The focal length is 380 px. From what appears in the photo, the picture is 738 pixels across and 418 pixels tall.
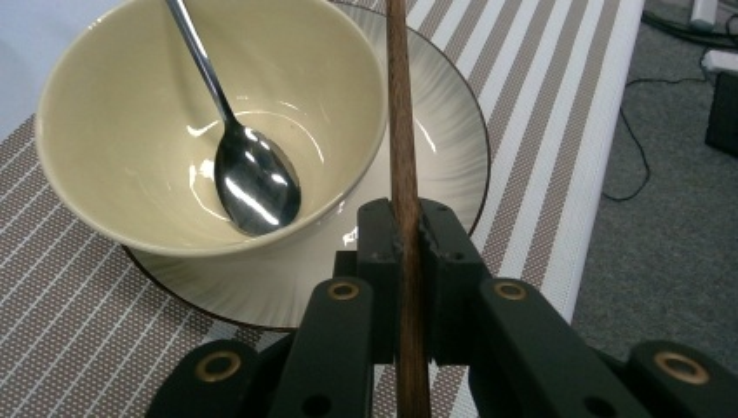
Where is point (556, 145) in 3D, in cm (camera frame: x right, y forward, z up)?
(11.4, 22.8, 3.8)

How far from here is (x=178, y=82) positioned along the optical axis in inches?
7.04

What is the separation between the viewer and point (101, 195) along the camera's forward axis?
0.13m

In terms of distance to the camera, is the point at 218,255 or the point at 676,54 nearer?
the point at 218,255

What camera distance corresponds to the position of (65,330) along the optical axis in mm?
167

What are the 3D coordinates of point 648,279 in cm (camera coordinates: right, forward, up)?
(66.8, 89.3, -17.1)

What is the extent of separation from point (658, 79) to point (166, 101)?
142.9cm

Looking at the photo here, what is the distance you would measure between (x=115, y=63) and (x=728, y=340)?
120.8 centimetres

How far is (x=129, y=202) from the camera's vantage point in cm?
14.6

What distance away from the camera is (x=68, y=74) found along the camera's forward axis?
5.41 inches

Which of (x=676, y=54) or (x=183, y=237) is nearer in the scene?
(x=183, y=237)

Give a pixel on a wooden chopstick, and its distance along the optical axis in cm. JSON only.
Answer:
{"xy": [401, 112], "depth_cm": 12.8}

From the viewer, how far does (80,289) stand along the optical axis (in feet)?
0.57

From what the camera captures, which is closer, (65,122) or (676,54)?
(65,122)

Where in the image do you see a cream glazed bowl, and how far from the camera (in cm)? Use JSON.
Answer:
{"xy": [112, 148], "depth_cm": 15.1}

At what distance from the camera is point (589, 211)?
0.21 metres

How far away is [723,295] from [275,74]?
3.830ft

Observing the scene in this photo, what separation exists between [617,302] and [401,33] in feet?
3.12

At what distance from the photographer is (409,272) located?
91 mm
